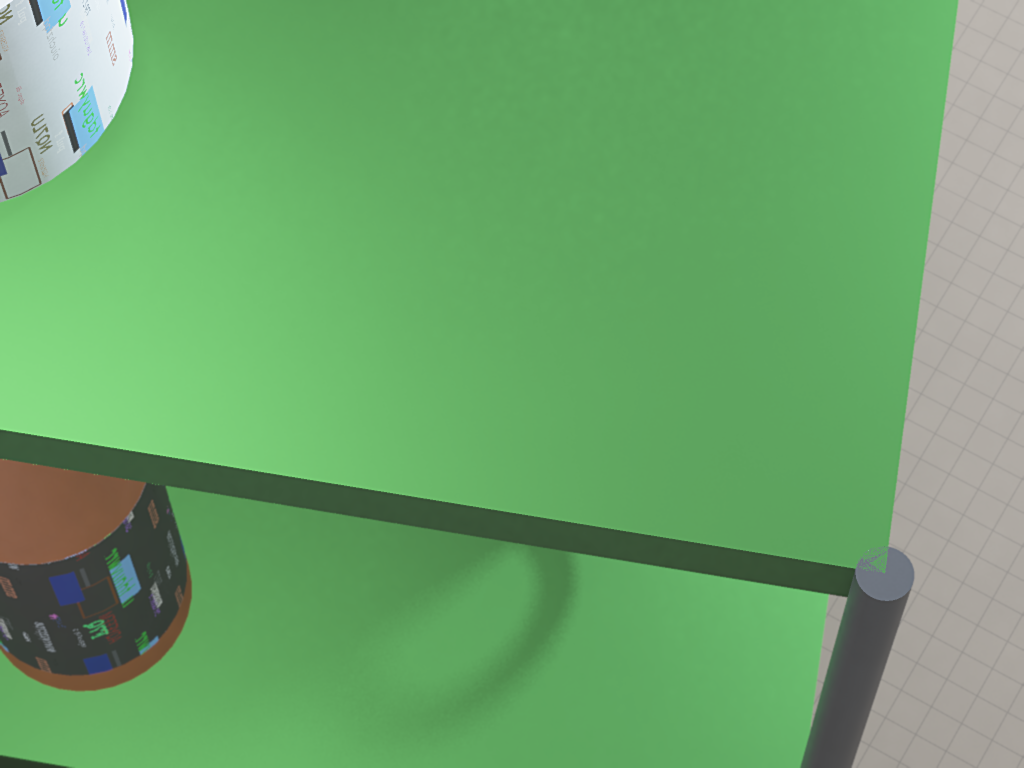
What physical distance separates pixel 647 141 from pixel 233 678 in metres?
0.294

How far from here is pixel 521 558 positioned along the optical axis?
89.7cm

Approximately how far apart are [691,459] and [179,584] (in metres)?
0.287

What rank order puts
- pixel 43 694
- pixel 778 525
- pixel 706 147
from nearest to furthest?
pixel 778 525, pixel 706 147, pixel 43 694

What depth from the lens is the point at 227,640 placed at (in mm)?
884

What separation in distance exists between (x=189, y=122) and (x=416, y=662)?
0.269m

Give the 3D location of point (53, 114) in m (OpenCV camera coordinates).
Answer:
(-0.108, -0.063, 0.633)

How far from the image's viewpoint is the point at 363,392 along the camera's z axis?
0.633 metres

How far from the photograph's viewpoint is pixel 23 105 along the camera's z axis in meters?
0.621

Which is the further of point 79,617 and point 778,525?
point 79,617

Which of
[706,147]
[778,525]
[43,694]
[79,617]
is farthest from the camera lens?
[43,694]

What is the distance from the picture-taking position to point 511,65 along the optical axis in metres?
0.673

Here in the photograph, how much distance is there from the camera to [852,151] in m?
0.661

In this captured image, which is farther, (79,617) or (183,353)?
(79,617)

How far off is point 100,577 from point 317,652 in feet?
0.340

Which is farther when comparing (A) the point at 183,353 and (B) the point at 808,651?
(B) the point at 808,651

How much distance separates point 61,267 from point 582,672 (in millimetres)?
292

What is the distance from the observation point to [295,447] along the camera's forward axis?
2.056ft

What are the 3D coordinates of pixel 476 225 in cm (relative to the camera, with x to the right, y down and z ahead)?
(-0.9, -3.8, 65.3)

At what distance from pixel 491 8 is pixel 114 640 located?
26.9cm

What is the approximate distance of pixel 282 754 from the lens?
867mm

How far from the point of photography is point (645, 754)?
0.866 m

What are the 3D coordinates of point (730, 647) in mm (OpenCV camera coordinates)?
(72, 86, 882)
